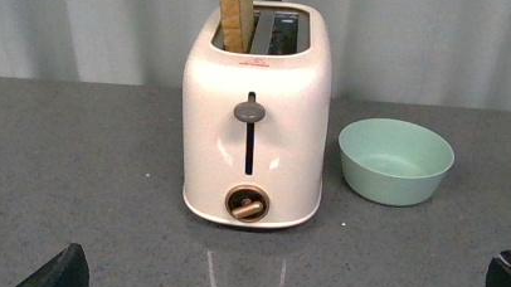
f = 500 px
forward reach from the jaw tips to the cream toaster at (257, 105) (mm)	277
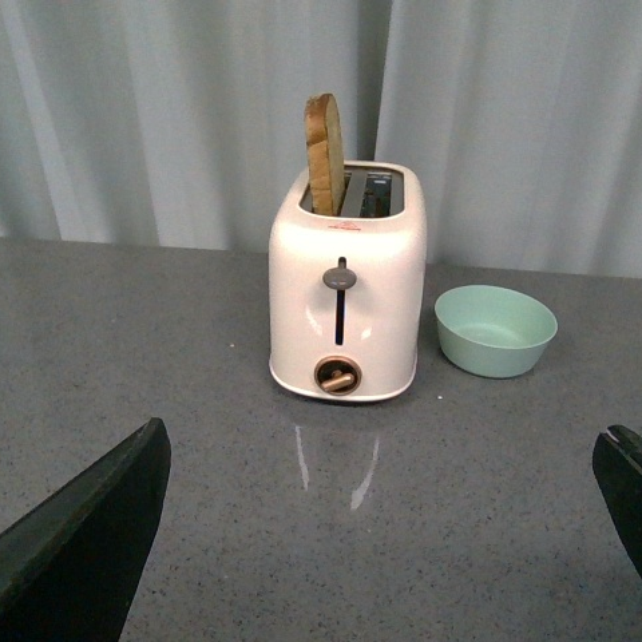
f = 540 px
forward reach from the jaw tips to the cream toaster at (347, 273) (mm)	274
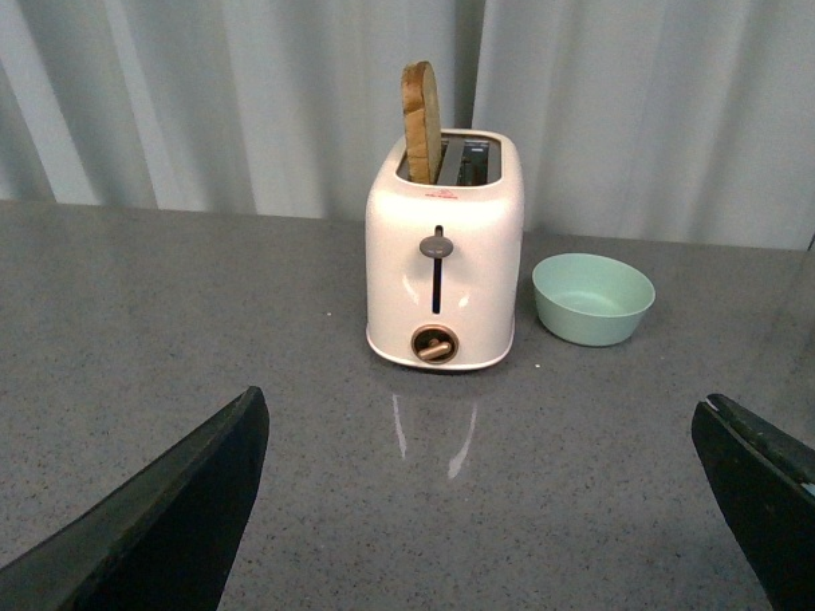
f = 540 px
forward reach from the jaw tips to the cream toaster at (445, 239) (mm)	276
